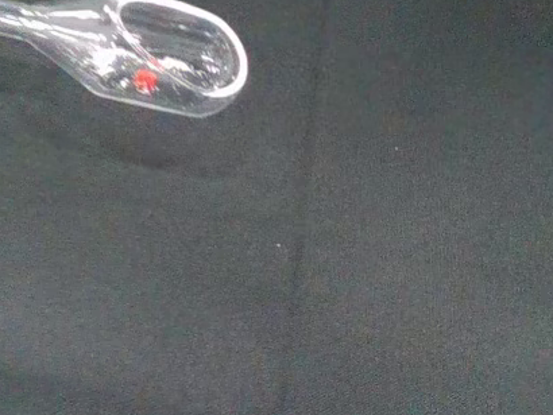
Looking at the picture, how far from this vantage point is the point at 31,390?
228mm

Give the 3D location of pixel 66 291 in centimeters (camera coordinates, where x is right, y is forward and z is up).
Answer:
(-6.2, 24.3, -2.5)

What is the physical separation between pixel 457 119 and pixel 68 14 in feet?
0.478

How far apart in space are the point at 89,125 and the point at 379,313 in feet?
0.371

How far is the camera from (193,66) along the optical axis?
0.284m

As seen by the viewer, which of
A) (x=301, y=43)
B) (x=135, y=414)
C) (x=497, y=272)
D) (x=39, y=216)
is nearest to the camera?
(x=135, y=414)

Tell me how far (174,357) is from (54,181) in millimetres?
69

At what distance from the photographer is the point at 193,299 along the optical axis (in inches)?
9.91

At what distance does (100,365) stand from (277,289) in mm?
59

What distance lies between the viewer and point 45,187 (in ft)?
0.846

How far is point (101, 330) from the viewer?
0.241 metres

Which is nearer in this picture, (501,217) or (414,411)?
(414,411)

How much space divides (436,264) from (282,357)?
6.4 centimetres

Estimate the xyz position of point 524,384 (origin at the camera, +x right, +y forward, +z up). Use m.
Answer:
(0.078, 0.264, -0.056)

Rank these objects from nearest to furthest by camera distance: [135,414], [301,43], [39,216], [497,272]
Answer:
[135,414] → [39,216] → [497,272] → [301,43]

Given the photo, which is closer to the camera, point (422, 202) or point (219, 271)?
point (219, 271)

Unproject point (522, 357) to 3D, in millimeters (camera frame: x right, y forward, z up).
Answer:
(79, 269, -48)

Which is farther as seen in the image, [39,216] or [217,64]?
[217,64]

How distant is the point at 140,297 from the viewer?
0.248 meters

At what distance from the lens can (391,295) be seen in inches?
10.57

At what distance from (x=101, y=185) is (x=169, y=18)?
0.066 metres

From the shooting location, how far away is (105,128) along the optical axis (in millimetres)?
273

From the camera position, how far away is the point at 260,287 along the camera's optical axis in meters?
0.259
